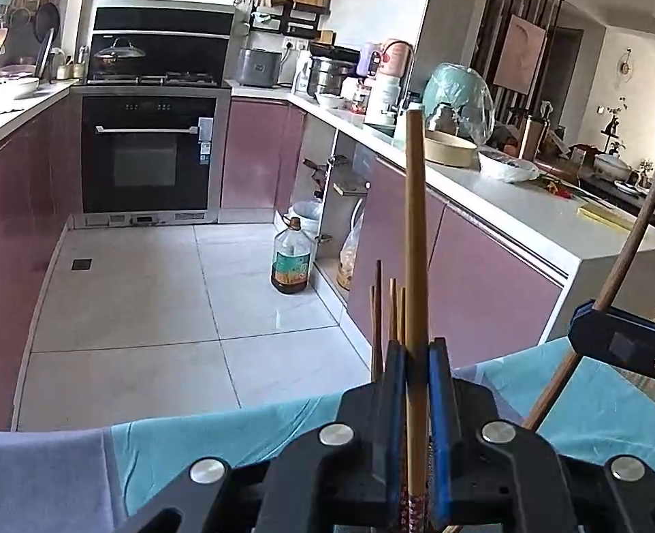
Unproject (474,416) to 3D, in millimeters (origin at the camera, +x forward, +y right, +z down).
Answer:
(85, 32, 34)

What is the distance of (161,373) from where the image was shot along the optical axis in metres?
1.342

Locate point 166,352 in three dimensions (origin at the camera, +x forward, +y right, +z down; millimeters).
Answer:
(1439, -599, 310)

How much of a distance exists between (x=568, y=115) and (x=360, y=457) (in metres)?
4.580

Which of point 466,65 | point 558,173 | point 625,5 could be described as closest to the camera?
point 558,173

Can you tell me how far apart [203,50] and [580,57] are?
11.765ft

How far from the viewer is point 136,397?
1.228m

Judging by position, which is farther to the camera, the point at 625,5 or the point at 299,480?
the point at 625,5

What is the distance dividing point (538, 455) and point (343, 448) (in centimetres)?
3.7

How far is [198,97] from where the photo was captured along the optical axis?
1978 millimetres

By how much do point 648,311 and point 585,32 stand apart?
375.6 cm

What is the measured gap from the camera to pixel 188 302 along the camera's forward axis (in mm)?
1715

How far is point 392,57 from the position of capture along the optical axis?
158.1 cm

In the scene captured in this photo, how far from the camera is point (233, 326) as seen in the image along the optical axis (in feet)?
5.364

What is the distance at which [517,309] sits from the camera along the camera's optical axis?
2.666 feet

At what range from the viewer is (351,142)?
1671 mm

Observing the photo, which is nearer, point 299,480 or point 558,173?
point 299,480
